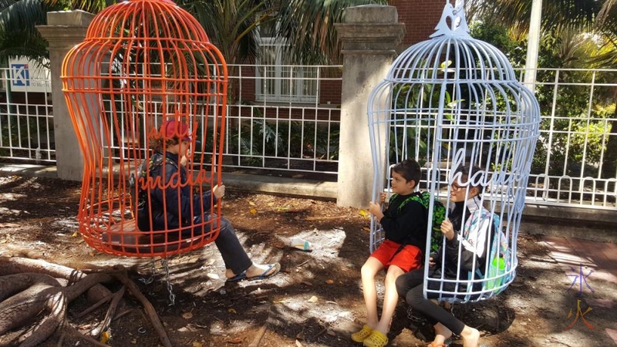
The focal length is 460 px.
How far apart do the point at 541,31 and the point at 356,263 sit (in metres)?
8.13

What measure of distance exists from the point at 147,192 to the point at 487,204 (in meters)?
3.65

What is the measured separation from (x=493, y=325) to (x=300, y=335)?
137 centimetres

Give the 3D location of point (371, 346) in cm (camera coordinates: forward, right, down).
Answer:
(285, 39, 106)

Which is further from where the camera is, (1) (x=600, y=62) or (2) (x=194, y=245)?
(1) (x=600, y=62)

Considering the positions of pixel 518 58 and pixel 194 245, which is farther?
pixel 518 58

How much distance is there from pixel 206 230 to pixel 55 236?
236 centimetres

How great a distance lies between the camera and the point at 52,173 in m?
7.08

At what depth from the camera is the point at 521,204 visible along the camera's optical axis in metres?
3.14

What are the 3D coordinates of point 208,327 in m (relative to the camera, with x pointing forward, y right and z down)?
(3.11, -0.67, 1.03)

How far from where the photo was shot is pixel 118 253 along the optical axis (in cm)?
300

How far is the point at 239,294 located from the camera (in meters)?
3.58

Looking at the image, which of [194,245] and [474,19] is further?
[474,19]

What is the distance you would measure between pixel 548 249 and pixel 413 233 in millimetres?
2517

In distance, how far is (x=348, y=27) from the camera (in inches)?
208

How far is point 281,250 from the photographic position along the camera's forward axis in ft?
14.8

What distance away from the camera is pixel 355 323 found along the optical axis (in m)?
3.23

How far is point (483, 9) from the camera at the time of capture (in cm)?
1055

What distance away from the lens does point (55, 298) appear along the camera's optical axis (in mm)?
3008

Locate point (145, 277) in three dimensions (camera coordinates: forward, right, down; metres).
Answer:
(3.80, -1.34, 0.85)

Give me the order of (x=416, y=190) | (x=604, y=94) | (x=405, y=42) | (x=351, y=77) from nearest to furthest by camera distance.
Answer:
1. (x=416, y=190)
2. (x=351, y=77)
3. (x=604, y=94)
4. (x=405, y=42)

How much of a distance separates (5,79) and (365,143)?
5.94 m

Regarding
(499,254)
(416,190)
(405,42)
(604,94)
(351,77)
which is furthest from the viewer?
(405,42)
